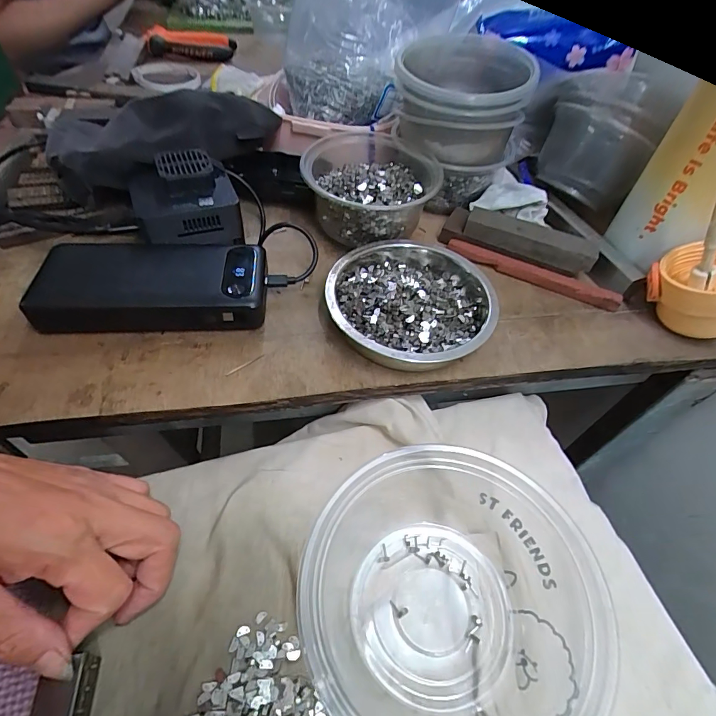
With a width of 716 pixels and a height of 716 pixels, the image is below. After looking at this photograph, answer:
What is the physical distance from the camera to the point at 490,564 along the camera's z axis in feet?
0.81

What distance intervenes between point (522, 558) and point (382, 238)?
0.25 meters

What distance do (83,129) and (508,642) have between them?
519 millimetres

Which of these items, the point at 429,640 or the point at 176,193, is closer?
the point at 429,640

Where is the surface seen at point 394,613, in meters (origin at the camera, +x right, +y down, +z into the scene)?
(0.020, 0.138, 0.227)

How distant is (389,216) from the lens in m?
0.33

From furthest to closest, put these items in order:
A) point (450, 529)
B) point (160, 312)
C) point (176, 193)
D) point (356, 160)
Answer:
point (356, 160)
point (176, 193)
point (160, 312)
point (450, 529)

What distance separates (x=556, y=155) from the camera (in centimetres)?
39.9

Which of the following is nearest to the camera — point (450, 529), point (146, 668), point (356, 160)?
point (146, 668)

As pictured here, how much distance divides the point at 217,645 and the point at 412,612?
102mm

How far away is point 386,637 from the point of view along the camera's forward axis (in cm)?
22.1

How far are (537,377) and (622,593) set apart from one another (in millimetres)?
141

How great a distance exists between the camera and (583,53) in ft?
1.20

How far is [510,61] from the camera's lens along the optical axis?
34.9 centimetres

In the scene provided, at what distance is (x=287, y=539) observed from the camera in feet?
0.79

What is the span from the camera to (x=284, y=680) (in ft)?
0.66

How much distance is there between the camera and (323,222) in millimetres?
364

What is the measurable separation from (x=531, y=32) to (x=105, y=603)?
1.712 ft

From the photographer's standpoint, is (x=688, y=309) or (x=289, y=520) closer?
(x=289, y=520)

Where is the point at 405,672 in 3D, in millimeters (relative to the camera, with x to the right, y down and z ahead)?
(24, 159, 212)

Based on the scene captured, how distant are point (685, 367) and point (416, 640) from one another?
0.936ft

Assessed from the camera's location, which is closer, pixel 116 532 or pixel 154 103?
pixel 116 532

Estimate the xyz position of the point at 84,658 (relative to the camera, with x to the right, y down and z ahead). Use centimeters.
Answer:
(-12.6, 13.8, 19.3)
